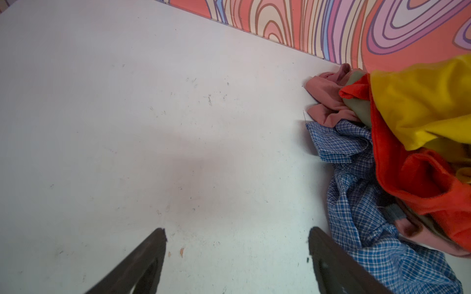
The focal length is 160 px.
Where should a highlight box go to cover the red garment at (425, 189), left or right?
right
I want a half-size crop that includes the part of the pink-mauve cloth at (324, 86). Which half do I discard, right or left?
left
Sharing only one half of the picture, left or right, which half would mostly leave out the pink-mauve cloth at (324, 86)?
left
